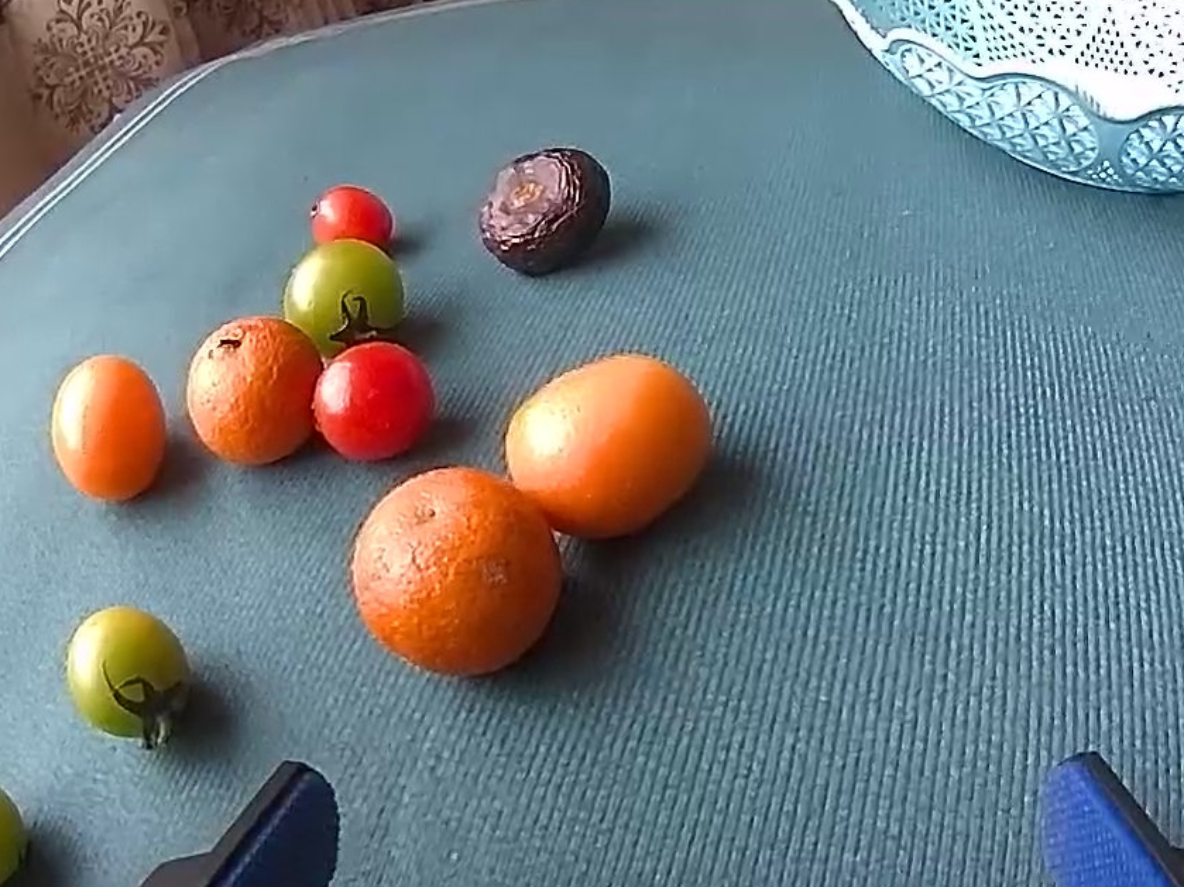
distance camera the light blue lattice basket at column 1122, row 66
Approx. 31.3 cm

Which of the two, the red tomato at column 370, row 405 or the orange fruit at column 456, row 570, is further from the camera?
The red tomato

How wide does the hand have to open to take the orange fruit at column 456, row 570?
Approx. 3.9 cm

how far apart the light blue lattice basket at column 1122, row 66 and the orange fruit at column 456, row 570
Approx. 35.6 cm

